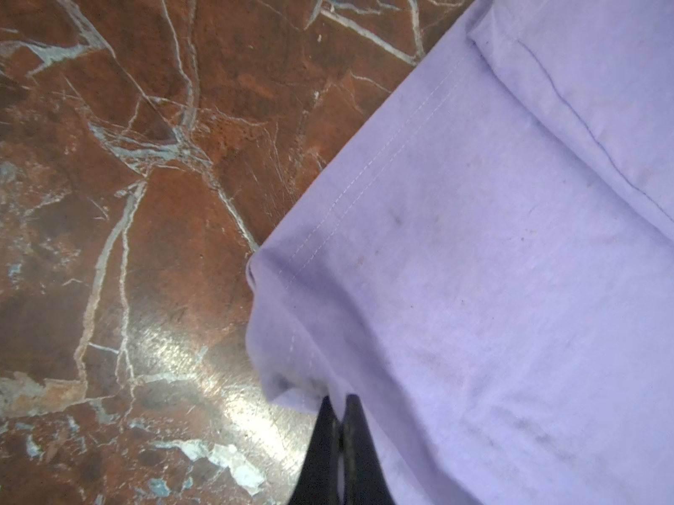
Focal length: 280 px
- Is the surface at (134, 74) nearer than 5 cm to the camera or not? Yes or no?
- No
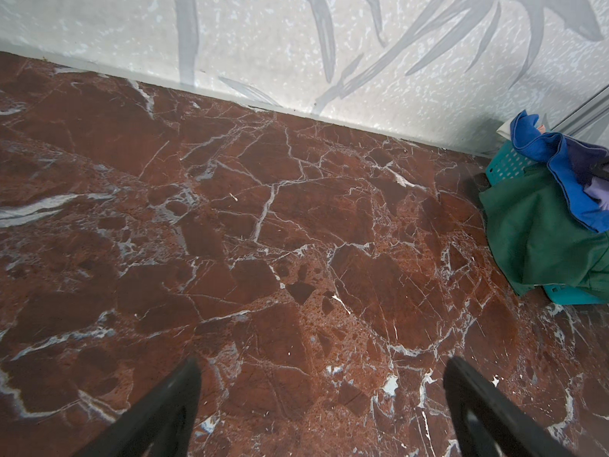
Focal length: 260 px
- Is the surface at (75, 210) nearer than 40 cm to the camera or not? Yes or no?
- Yes
